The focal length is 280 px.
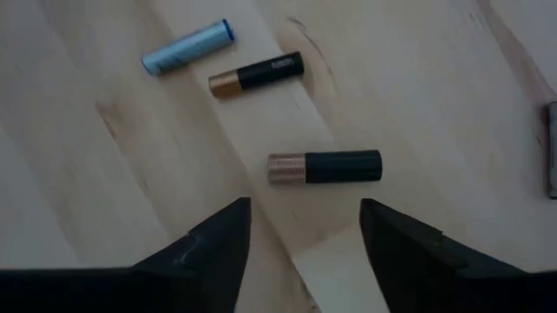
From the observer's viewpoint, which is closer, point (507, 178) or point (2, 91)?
point (507, 178)

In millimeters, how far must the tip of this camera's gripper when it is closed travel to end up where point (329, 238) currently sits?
29

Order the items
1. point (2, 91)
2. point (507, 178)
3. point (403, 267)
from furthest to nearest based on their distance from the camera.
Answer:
1. point (2, 91)
2. point (507, 178)
3. point (403, 267)

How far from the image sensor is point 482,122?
0.12 meters

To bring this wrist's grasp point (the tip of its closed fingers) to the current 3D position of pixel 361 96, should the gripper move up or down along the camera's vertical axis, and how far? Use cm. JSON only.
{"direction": "up", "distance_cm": 4.7}

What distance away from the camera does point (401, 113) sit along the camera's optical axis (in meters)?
0.13

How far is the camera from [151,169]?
0.447 feet

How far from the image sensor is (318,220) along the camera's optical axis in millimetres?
129

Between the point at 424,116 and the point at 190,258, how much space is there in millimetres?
113

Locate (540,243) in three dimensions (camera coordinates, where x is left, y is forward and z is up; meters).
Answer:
(-0.112, 0.121, -0.037)

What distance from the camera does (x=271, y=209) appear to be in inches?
5.16

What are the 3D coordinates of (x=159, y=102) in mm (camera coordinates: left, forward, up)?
(58, 136, 27)

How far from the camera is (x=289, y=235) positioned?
0.13m

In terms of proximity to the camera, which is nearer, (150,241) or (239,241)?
(239,241)

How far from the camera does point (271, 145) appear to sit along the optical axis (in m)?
0.13

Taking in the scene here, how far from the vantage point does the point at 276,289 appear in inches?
5.14

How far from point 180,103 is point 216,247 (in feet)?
0.29

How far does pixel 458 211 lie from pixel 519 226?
2.6cm

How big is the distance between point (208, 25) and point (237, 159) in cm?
6.6

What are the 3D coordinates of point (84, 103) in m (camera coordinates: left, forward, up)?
(0.097, 0.139, 0.027)

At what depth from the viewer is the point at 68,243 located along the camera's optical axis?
0.14 m

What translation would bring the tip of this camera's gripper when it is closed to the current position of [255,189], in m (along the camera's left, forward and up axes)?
(0.022, 0.023, 0.004)

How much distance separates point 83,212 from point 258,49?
11.7 centimetres

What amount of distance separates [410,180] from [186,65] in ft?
0.38

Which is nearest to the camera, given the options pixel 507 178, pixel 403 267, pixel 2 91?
pixel 403 267

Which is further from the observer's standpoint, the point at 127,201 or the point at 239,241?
the point at 127,201

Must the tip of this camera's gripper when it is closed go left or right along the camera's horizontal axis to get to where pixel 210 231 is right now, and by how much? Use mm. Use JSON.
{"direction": "left", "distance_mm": 29}
